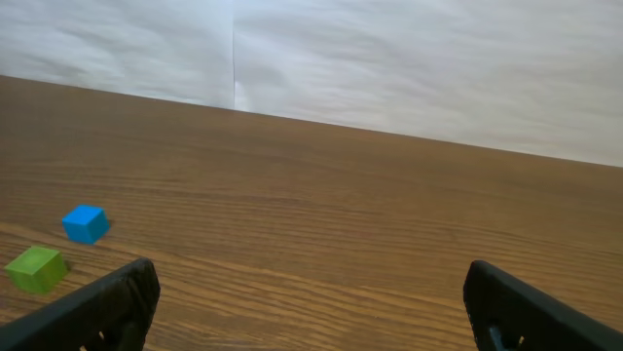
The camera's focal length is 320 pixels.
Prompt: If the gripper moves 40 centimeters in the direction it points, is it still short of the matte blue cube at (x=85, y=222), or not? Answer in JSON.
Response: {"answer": false}

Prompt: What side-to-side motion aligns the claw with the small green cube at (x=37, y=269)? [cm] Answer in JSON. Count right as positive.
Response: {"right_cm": -22.5}

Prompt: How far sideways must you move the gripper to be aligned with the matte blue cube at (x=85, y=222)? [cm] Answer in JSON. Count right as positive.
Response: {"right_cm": -22.5}

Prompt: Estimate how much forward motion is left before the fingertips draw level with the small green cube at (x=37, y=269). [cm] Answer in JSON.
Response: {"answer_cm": 11.5}

